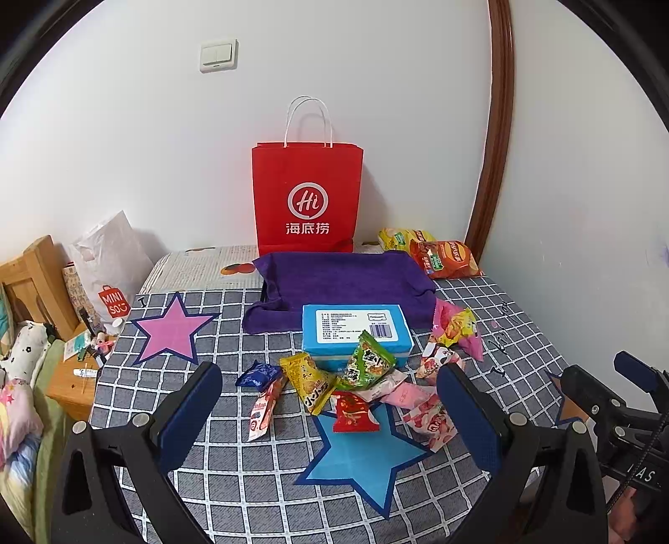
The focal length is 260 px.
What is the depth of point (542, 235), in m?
0.52
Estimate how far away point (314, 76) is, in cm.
44.5
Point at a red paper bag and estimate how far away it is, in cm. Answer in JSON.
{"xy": [305, 184], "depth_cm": 48.8}
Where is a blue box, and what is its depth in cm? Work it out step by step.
Position in the image: (330, 327)
Endpoints: (302, 337), (411, 338)
Apparent size = √((411 - 302)² + (338 - 337)²) = 109 px
Physical size ≈ 15.4 cm
Distance = focal length · physical size / apparent size = 260 · 15.4 / 109 = 36.7 cm
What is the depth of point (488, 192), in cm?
67.6
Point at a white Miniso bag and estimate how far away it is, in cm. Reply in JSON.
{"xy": [112, 265], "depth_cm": 44.8}
